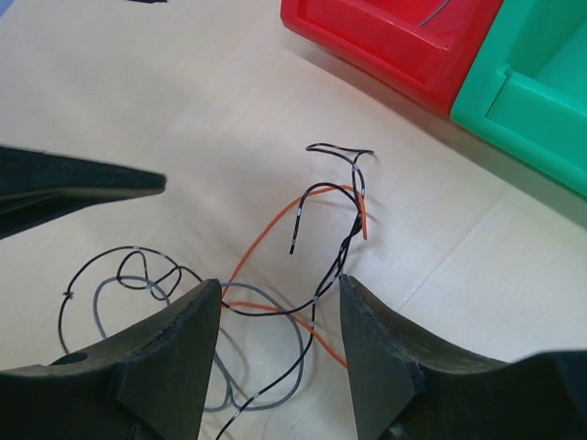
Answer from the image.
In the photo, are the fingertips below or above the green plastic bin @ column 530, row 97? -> In the photo, the fingertips are below the green plastic bin @ column 530, row 97.
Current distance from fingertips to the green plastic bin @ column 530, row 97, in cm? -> It measures 12.3 centimetres.
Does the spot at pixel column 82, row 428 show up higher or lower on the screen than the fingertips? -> In the shot, the spot at pixel column 82, row 428 appears lower than the fingertips.
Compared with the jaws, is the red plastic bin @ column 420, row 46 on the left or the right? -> For the red plastic bin @ column 420, row 46, it's right.
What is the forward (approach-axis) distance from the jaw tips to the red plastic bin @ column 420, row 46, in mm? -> 97 millimetres forward.
